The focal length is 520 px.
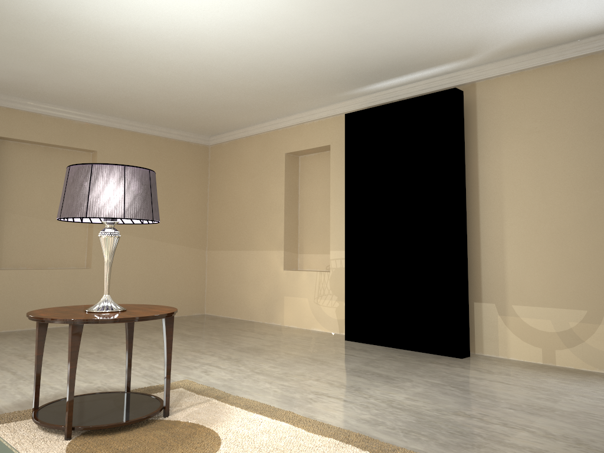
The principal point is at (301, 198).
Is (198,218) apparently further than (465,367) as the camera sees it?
Yes

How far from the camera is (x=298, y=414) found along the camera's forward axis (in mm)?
2519

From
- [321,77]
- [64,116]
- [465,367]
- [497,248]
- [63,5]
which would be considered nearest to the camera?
[63,5]

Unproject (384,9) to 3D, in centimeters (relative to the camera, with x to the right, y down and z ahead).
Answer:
(54, -122, 338)

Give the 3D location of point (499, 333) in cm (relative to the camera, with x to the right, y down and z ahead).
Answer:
(155, 106, 408)

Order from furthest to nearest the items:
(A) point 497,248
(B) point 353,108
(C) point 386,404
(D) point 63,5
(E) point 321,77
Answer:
(B) point 353,108 → (E) point 321,77 → (A) point 497,248 → (D) point 63,5 → (C) point 386,404

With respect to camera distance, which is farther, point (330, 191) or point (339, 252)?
point (330, 191)

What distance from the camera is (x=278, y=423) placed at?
2.38 m

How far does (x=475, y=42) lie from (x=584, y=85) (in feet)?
2.76

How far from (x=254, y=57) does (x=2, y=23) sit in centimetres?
181

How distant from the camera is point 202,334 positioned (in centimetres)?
510

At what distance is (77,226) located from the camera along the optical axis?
589 centimetres

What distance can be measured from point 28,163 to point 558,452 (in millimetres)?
5441

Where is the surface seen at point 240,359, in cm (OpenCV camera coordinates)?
(-46, 121, 391)

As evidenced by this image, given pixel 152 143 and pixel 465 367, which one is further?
pixel 152 143

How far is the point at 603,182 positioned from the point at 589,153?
23 cm

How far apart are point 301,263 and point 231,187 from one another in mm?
1431

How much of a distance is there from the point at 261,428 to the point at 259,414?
199 millimetres

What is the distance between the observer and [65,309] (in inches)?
100

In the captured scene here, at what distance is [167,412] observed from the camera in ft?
8.11

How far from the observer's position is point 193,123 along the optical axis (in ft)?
20.9

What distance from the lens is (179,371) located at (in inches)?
138

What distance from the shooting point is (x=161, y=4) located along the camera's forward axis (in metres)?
3.34
